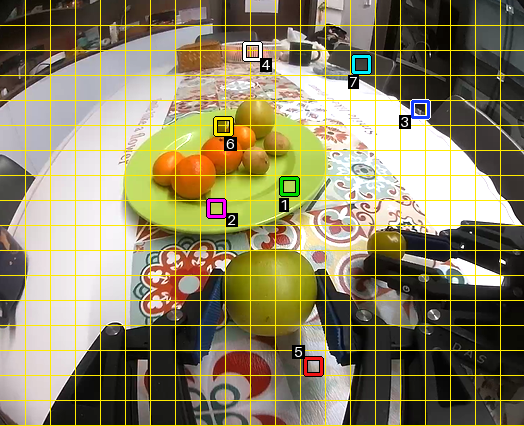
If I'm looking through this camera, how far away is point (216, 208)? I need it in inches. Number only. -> 6.9
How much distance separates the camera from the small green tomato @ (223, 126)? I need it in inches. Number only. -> 9.6
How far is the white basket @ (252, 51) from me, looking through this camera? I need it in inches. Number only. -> 25.4
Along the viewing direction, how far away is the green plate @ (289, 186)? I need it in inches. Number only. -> 7.6
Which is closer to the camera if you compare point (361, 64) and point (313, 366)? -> point (313, 366)
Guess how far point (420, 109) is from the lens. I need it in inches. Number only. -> 68.3
